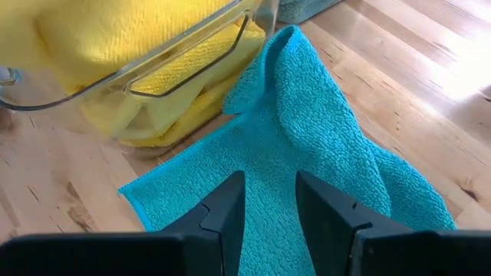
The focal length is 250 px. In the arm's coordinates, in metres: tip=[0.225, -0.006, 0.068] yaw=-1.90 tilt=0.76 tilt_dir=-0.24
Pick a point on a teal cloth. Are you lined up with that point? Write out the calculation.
Teal cloth: at (322, 154)
Where the gripper would land if lowered straight down: (273, 209)
Gap right in the image ≈ 0.036 m
Gap up in the image ≈ 0.033 m
Image right, in the arm's axes = (cos(yaw), sin(yaw)) = (cos(-1.90), sin(-1.90)) = (-0.323, -0.946)
Image up, in the arm's axes = (-sin(yaw), cos(yaw)) = (0.946, -0.323)
Move = gap right × image right + gap up × image up = 0.036 × (-0.323, -0.946) + 0.033 × (0.946, -0.323) = (0.020, -0.045) m
Goal = tip + move = (0.225, -0.006) + (0.020, -0.045) = (0.245, -0.051) m
Length of the move = √(0.020² + (-0.045)²) = 0.049 m
Lined up (within 0.02 m)? 0.049 ≥ 0.02, so no
